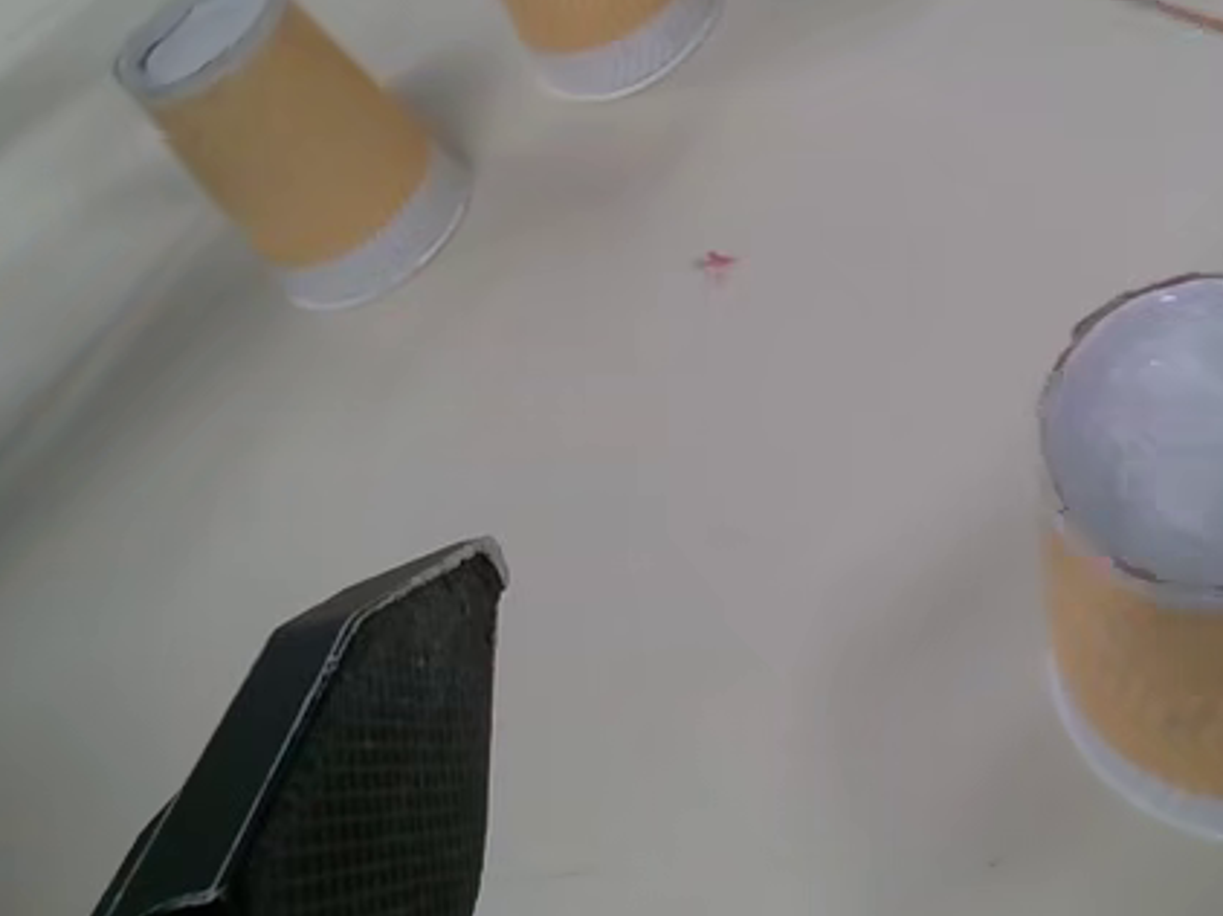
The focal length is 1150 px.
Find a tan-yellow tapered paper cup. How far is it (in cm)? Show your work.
Position in the image: (311, 157)
Opposite edges: (220, 204), (364, 69)
Size in the image = √((364 − 220)² + (204 − 69)²) = 197 px
True size ≈ 5.8 cm
Distance from the camera = focal length × true size ÷ size in the image = 1150 × 5.8 ÷ 197 = 33.9 cm
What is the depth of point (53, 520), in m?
0.346
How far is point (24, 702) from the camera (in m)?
0.308
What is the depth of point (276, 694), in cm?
7.1
